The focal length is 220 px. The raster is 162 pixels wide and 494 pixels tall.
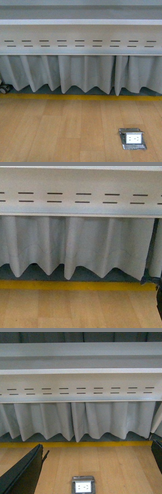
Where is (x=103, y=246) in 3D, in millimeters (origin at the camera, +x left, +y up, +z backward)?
(-84, 2, -869)

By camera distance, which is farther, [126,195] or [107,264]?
[107,264]

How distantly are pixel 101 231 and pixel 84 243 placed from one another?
3.30 inches

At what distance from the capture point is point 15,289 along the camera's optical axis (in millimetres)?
831

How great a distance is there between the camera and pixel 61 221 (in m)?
0.804

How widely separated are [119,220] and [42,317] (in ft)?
1.473

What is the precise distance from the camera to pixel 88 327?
76.8cm

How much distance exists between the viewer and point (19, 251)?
81.1 centimetres

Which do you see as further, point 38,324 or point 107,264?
point 107,264

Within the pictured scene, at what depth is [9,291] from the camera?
0.820m

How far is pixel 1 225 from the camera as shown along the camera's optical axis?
766 mm

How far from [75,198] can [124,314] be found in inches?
17.52

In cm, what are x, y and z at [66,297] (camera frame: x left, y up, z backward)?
(5.7, -19.3, -84.3)

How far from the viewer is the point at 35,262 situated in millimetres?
880

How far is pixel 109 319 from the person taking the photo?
31.69 inches

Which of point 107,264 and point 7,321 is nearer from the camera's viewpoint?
point 7,321

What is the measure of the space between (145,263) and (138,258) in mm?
31

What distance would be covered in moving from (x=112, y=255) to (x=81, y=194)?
0.340 m

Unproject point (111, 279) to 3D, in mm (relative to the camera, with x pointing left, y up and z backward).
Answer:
(-122, -135, -948)

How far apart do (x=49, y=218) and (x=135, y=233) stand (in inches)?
12.59

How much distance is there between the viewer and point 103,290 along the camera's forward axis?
0.896 meters
